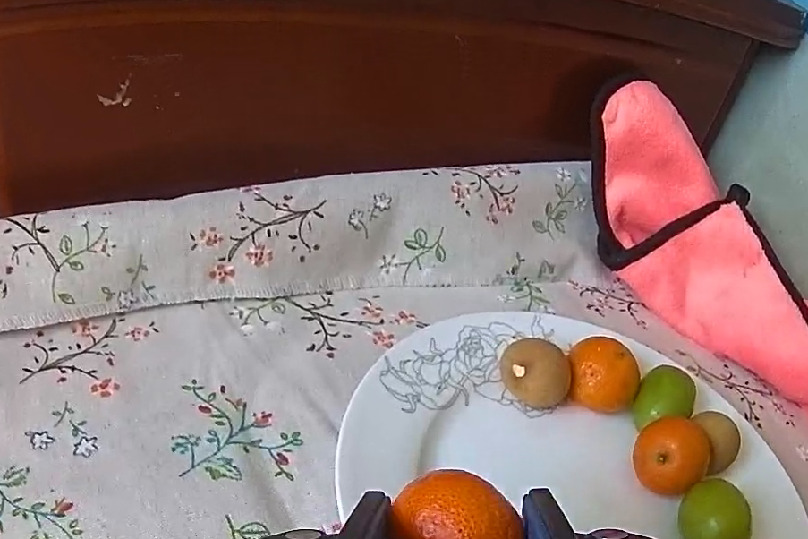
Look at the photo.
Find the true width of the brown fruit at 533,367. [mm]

About 29 millimetres.

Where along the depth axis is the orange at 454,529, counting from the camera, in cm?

Looks like 14.0 centimetres.

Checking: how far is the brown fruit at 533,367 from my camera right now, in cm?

Estimated at 27.1 centimetres.

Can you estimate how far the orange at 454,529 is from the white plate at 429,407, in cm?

12.1 centimetres

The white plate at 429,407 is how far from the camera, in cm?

Its depth is about 26.0 centimetres.

